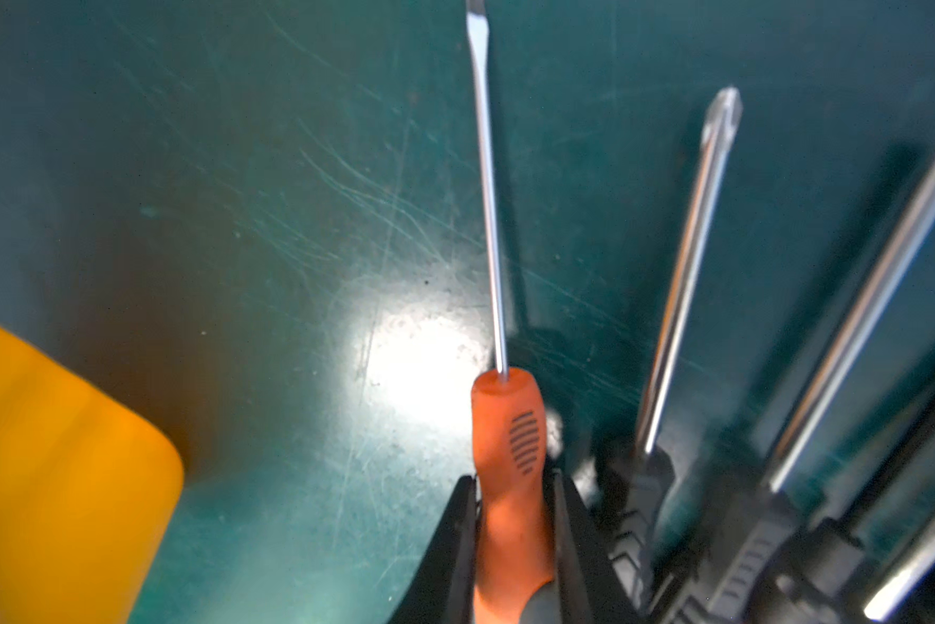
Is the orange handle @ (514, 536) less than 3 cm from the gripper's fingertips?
yes
